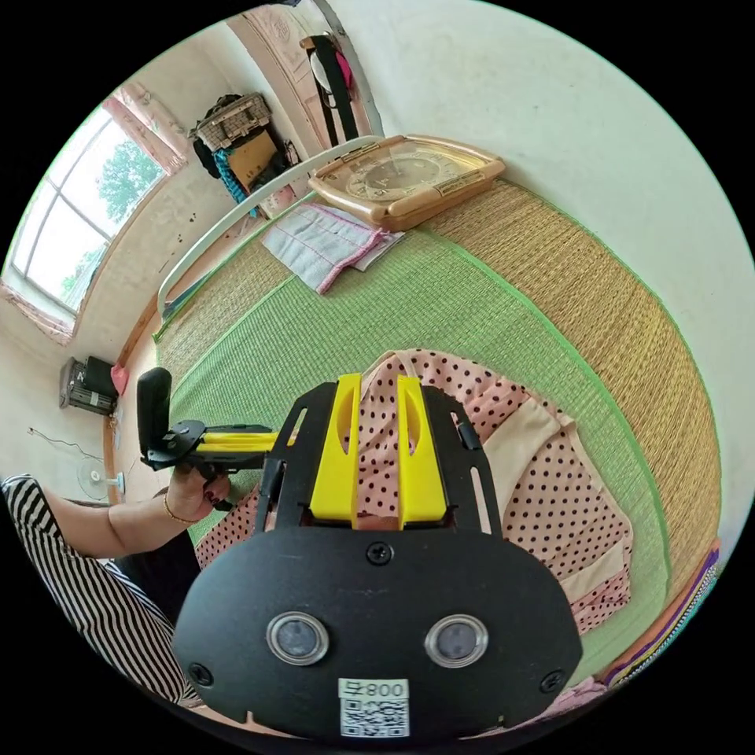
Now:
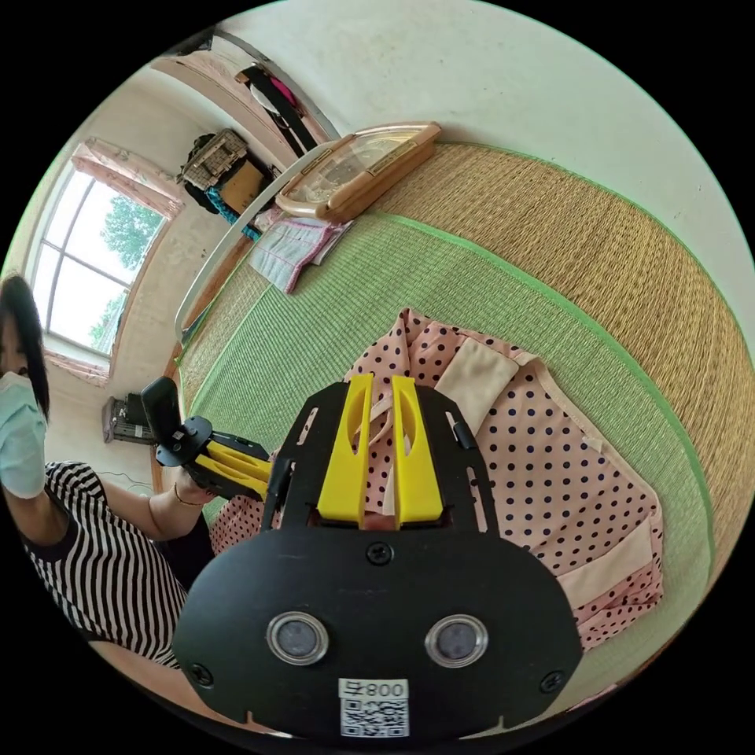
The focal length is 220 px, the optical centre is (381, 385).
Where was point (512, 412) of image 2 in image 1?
[548, 460]
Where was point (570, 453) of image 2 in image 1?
[579, 492]
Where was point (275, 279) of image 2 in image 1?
[302, 272]
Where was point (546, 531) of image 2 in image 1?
[558, 548]
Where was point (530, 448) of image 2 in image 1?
[555, 488]
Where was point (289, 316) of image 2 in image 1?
[320, 320]
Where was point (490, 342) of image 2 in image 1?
[545, 404]
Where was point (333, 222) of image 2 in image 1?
[384, 228]
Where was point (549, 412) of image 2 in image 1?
[572, 461]
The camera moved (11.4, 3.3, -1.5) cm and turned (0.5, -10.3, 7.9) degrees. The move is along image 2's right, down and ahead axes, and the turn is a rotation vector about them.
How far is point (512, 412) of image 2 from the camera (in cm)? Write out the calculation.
In image 1: (548, 460)
Lens distortion: too large to triangulate
Depth by eye ≈ 17.6 cm
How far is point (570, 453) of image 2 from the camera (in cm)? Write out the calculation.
In image 1: (579, 492)
Lens distortion: too large to triangulate
Depth by eye ≈ 14.5 cm
